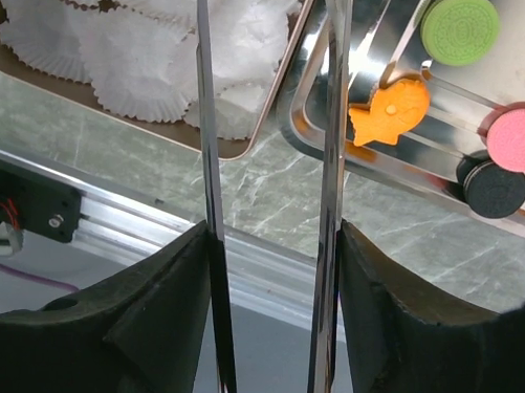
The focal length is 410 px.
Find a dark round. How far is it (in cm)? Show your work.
Location: (495, 191)
Opposite edges: (465, 180), (523, 203)
Apparent span = √((523 - 465)² + (203 - 180)²) = 62 px
True span ≈ 4.9 cm
Depth = focal length · true span / apparent span = 410 · 4.9 / 62 = 32.4 cm
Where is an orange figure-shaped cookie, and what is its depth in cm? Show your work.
Location: (399, 107)
Opposite edges: (354, 137), (427, 91)
Apparent span = √((427 - 354)² + (137 - 91)²) = 86 px
True span ≈ 6.0 cm
Depth = focal length · true span / apparent span = 410 · 6.0 / 86 = 28.6 cm
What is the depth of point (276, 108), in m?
0.309
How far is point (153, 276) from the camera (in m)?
0.093
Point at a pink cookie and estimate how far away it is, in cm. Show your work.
Location: (523, 136)
Opposite edges: (522, 109), (522, 171)
Apparent span = 171 - 109 = 62 px
True span ≈ 4.4 cm
Depth = focal length · true span / apparent span = 410 · 4.4 / 62 = 29.1 cm
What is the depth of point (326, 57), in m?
0.287
